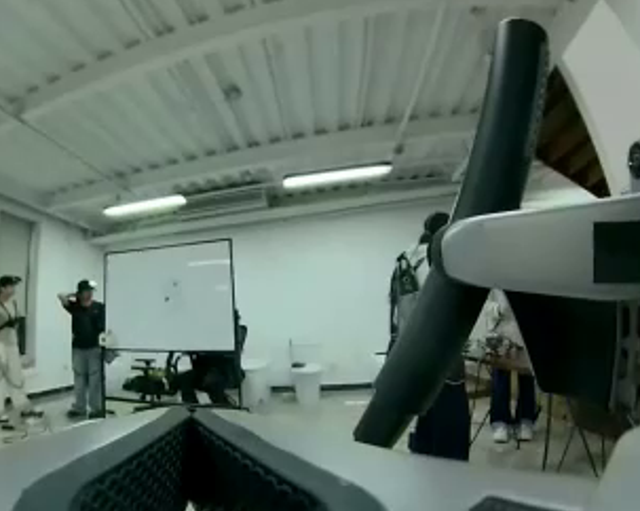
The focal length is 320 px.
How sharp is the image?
The image is rather soft and grainy, with little fine detail in the background.
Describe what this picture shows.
A wide view of a white room with several people, a whiteboard on a stand and ceiling lights, with a dark curved tube and pale machine parts close to the camera.
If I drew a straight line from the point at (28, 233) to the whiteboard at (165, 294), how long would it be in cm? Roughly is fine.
approx. 282 centimetres
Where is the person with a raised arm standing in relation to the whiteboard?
Next to it, on the left
